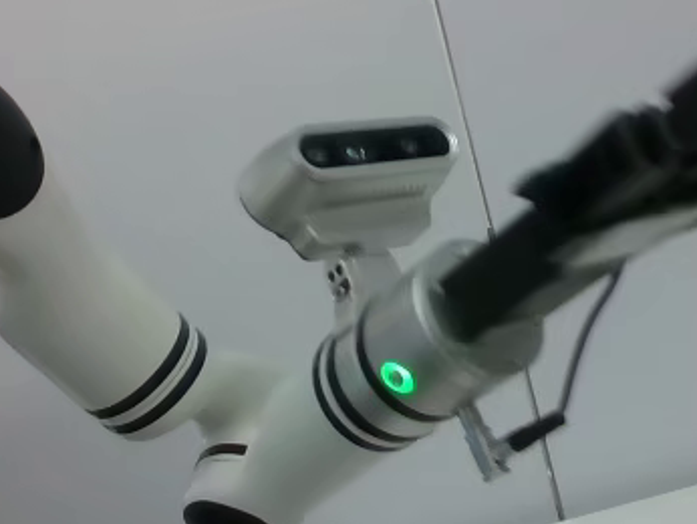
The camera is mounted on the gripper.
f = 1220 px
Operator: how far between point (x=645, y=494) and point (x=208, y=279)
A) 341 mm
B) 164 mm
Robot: A
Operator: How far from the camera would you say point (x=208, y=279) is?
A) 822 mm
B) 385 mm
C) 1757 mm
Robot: A
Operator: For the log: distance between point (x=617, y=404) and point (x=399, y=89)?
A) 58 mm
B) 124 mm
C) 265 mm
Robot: C
